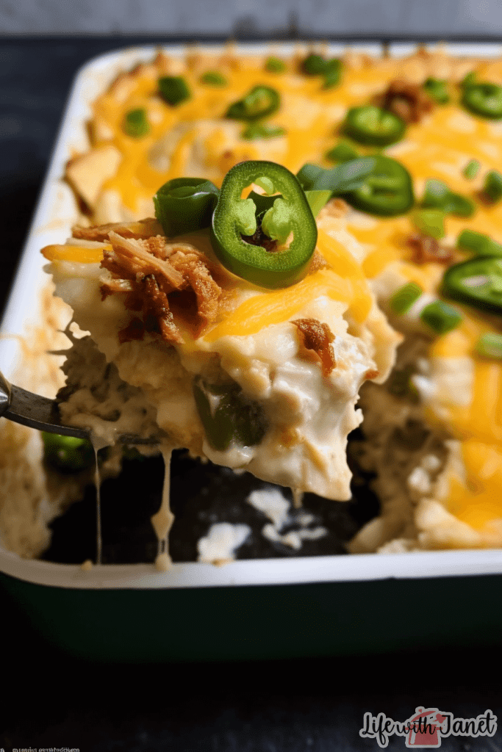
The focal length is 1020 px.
What's the as-the-crow-flies distance from the sliced green pepper @ 274,221 to the green bell pepper piece @ 228,415? Round it.
Answer:
~5cm
Is the width of the sliced green pepper @ 274,221 above 1cm?
Answer:
yes
Depth to the sliced green pepper @ 274,221, please. Round it.
Answer:
~25cm
wondering how long the cheese drip @ 164,517 is
Round it.
Answer:
~3cm
